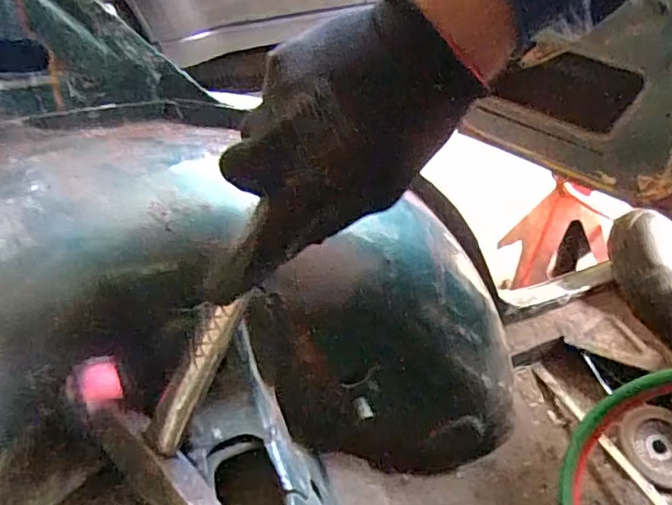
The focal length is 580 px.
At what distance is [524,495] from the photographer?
0.610m

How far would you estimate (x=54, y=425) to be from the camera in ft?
1.153

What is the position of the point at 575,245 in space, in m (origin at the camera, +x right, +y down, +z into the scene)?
(0.587, -0.022, 1.394)

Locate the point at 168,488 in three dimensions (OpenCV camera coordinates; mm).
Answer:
(-83, 116, 318)

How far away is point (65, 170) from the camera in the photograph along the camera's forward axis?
0.367 m

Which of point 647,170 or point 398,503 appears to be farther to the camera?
point 647,170

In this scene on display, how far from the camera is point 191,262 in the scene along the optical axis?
358mm

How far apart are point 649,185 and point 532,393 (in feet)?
1.279

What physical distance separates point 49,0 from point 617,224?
69.7cm

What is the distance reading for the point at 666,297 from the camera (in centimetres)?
70.8

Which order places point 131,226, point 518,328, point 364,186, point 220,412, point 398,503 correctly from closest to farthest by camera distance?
point 364,186 → point 131,226 → point 220,412 → point 398,503 → point 518,328

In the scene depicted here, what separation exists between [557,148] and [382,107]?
758mm

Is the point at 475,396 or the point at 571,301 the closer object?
the point at 475,396

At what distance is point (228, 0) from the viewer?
183.4 centimetres

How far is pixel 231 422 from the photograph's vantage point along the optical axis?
1.270ft

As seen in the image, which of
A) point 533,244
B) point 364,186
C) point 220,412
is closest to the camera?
point 364,186

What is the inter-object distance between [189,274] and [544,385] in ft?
1.721

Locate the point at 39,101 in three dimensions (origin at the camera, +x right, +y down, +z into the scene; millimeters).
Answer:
(-186, -97, 374)

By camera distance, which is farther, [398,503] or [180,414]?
[398,503]

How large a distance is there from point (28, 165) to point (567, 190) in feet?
3.578

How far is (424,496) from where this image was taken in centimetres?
55.8

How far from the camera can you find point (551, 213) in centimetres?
125.2

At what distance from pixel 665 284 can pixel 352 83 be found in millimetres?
608
